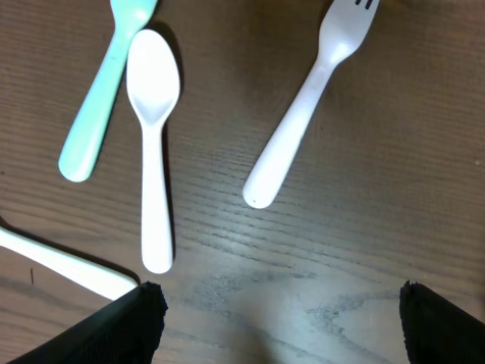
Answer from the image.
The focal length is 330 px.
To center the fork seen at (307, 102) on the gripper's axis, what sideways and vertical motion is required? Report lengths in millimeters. 18 millimeters right, 27 millimeters up
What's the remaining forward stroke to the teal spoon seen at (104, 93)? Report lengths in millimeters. 138 millimeters
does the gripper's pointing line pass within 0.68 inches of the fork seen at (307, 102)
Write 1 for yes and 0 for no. 0
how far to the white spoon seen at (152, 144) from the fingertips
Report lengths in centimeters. 15.3 centimeters
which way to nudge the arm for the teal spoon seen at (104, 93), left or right left
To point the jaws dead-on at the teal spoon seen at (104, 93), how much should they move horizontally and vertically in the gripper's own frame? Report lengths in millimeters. 109 millimeters left, 33 millimeters up
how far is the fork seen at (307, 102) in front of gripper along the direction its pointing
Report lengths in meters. 0.137 meters
